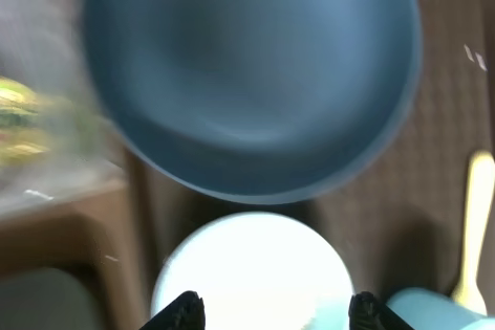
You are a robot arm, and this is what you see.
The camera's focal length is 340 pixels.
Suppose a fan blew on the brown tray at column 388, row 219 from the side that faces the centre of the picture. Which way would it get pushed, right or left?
right

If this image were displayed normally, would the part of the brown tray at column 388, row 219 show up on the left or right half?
right

